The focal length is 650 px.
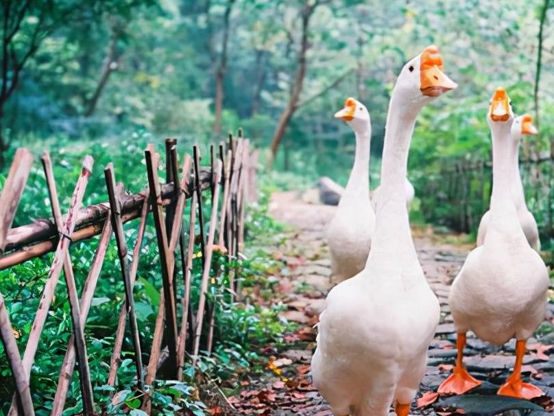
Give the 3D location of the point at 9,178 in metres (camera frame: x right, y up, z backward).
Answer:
(-0.74, 0.08, -1.87)

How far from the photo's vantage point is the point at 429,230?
436 inches

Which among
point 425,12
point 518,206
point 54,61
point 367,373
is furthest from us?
point 54,61

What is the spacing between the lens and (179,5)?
2377 cm

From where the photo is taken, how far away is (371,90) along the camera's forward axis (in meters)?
18.8

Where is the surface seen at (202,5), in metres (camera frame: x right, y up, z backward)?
(-2.63, 7.23, -23.67)

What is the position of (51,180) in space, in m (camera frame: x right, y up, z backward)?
(-0.72, 0.09, -2.15)

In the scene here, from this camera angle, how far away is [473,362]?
14.5ft

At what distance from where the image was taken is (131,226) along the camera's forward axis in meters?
4.37

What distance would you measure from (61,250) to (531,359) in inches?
133

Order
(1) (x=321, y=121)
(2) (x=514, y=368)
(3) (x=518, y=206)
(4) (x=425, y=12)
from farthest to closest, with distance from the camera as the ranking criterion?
(1) (x=321, y=121) → (4) (x=425, y=12) → (3) (x=518, y=206) → (2) (x=514, y=368)

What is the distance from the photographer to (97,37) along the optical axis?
670 inches

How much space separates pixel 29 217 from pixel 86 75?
1571 centimetres

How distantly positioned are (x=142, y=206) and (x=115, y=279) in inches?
41.1

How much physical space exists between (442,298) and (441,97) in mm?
9910

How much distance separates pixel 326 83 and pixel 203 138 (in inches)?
164

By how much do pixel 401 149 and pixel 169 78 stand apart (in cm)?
2019

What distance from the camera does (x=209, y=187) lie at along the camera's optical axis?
4561mm

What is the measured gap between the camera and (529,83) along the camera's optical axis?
35.4ft

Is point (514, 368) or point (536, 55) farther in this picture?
point (536, 55)

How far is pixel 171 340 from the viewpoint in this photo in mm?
3377

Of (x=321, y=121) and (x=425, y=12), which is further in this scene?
(x=321, y=121)

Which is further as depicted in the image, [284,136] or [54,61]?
[284,136]
